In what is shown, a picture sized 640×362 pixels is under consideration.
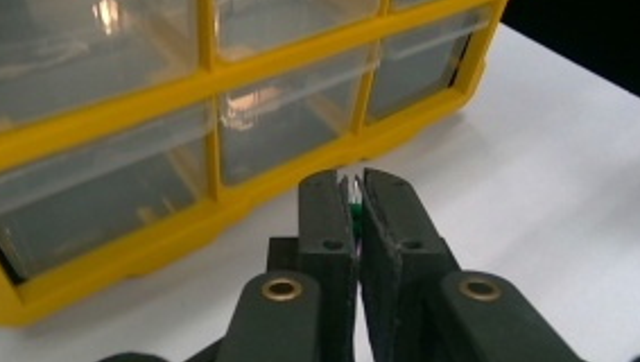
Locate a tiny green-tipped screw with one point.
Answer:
(356, 216)

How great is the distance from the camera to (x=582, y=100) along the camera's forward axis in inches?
19.28

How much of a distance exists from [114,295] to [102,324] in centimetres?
1.9

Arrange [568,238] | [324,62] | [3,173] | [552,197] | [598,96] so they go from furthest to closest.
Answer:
[598,96] > [552,197] > [568,238] > [324,62] > [3,173]

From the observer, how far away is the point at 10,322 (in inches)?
9.55

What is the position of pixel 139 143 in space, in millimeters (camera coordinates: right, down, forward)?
(-87, -18, 232)

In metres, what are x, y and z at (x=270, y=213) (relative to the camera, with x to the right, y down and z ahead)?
(-0.035, 0.023, 0.340)

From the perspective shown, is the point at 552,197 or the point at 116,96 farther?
the point at 552,197

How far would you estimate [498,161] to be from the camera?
1.346 ft

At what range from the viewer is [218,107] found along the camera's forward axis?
0.834 feet

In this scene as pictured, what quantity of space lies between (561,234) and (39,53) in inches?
13.60

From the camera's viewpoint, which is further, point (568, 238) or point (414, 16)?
point (568, 238)

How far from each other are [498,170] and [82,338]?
32.2 cm

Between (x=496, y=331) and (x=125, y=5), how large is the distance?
191 millimetres

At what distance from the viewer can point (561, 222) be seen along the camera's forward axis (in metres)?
0.370

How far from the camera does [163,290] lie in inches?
11.34

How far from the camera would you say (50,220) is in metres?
0.241

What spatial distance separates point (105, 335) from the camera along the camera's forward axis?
0.264 m
